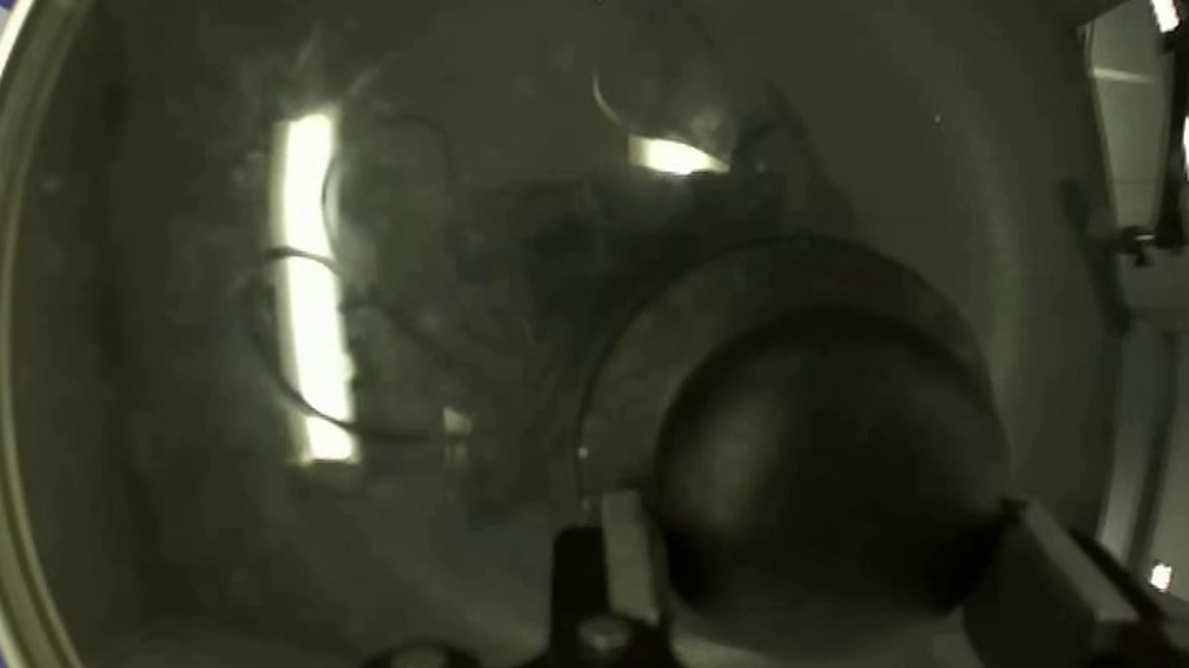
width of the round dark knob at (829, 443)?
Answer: Something like 4.7 cm.
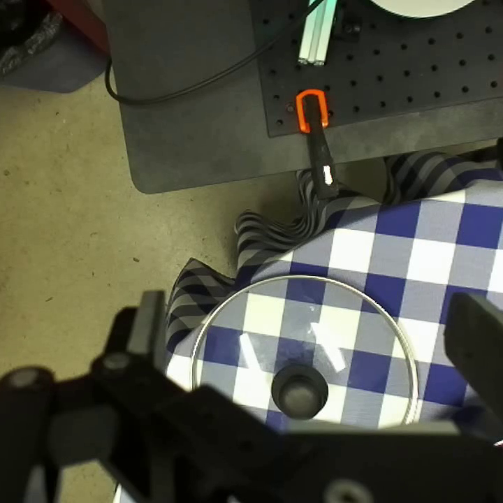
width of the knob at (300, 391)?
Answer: Something like 6.2 cm.
